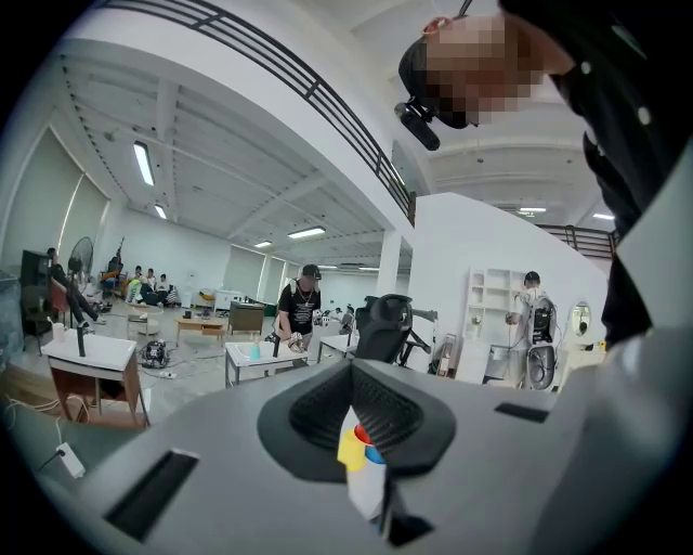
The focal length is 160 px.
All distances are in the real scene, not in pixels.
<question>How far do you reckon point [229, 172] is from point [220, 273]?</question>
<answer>about 4.35 meters</answer>
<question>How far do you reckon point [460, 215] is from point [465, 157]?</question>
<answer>about 3.31 meters</answer>
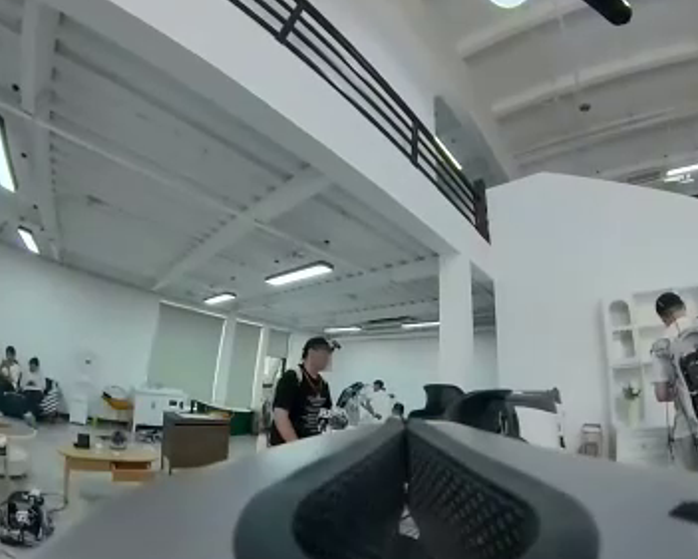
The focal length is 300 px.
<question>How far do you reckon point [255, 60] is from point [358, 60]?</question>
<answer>about 1.28 meters</answer>
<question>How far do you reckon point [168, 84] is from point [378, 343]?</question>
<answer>about 5.85 meters</answer>
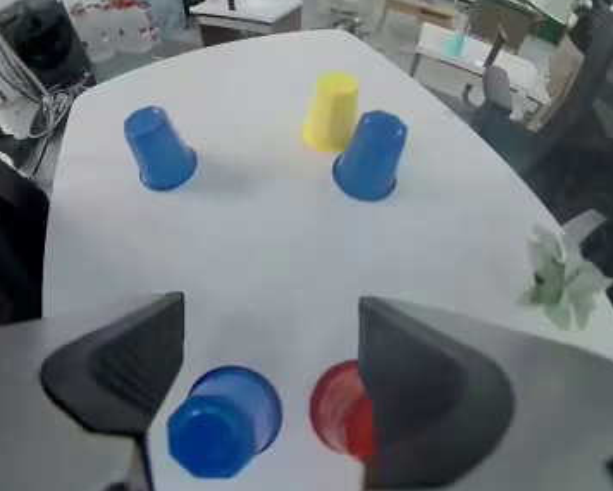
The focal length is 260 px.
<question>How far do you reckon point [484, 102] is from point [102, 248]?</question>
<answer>about 0.93 meters</answer>
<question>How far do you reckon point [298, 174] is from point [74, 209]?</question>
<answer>about 0.27 meters</answer>
